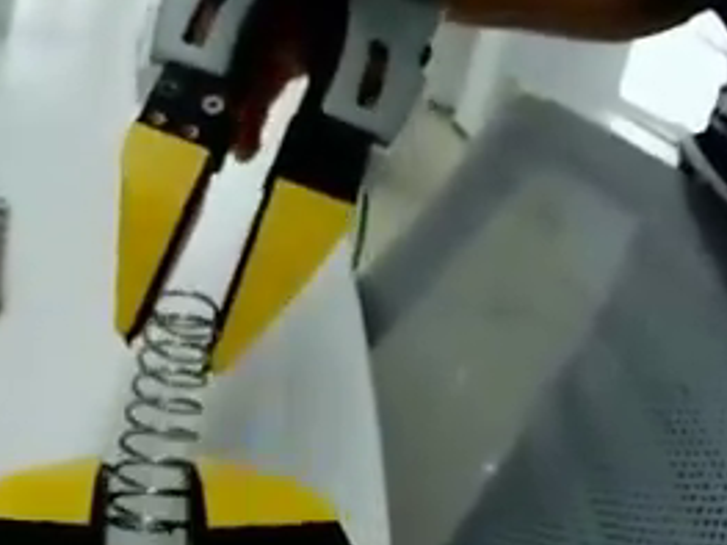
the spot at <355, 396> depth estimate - 28.6 cm
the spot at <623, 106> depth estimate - 389.3 cm
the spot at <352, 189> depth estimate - 14.4 cm
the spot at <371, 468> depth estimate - 24.7 cm
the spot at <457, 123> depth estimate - 483.9 cm
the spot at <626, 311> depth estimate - 29.8 cm
